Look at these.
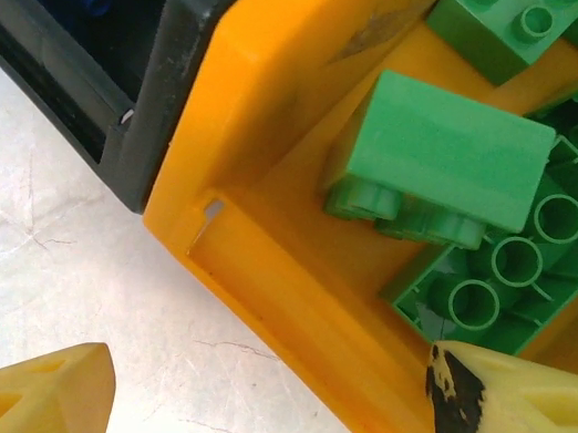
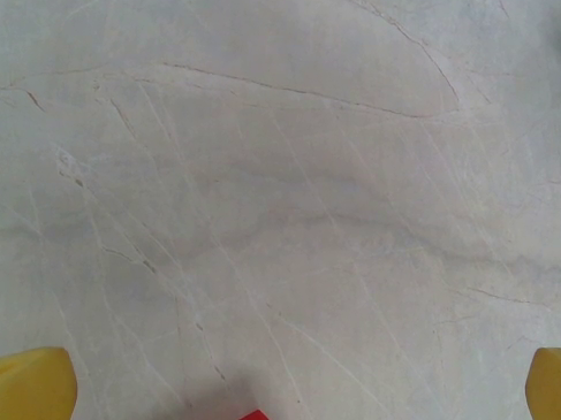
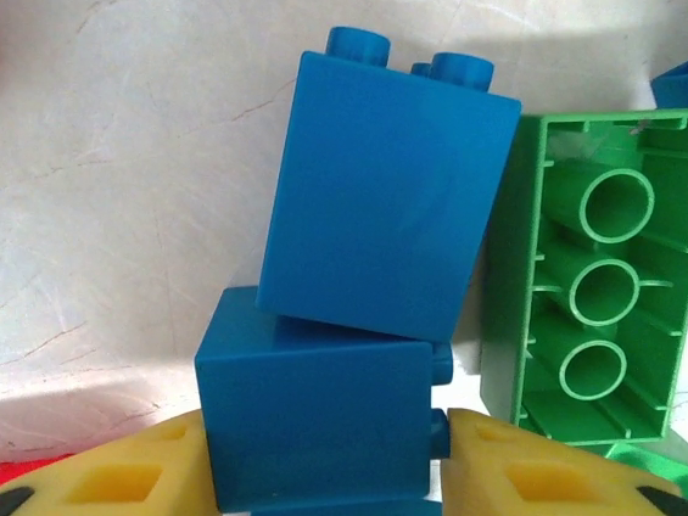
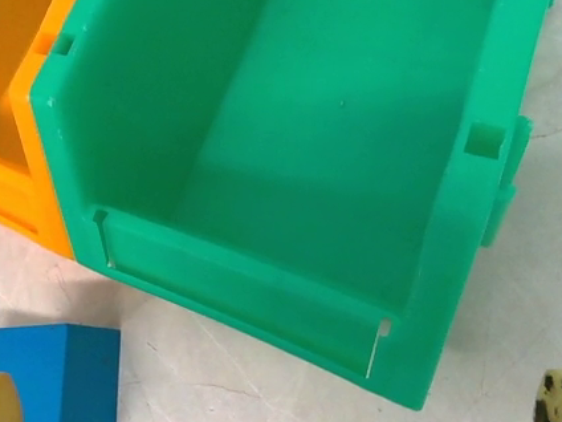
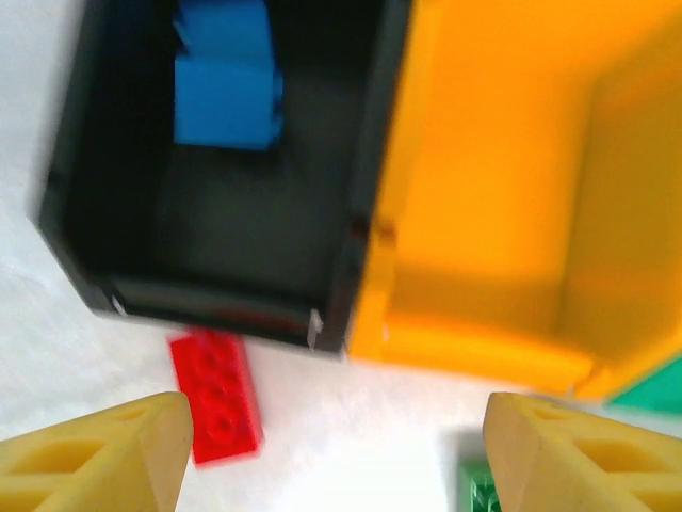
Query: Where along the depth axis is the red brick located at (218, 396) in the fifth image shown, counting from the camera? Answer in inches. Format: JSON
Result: {"result_in": 8.0}
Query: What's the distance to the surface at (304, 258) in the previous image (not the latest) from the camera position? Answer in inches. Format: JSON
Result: {"result_in": 7.3}
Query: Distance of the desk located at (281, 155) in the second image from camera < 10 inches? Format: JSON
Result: {"result": true}
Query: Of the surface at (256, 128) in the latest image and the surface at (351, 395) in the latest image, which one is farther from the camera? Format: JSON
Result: {"result": "surface at (351, 395) in the latest image"}
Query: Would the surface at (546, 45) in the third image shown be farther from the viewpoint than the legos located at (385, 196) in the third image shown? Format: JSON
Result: {"result": true}
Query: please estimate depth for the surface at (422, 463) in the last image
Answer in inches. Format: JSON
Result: {"result_in": 8.8}
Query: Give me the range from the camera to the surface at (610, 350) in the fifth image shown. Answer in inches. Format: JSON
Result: {"result_in": 7.0}
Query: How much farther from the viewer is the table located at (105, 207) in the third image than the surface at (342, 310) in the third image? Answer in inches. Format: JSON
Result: {"result_in": 0.9}
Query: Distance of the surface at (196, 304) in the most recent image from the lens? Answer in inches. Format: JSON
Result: {"result_in": 7.2}
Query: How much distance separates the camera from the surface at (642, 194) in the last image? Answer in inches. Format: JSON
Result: {"result_in": 6.9}
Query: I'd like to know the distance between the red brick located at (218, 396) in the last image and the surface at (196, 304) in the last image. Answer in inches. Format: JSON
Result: {"result_in": 2.0}
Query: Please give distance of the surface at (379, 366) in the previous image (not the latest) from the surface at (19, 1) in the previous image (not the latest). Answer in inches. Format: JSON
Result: {"result_in": 9.3}
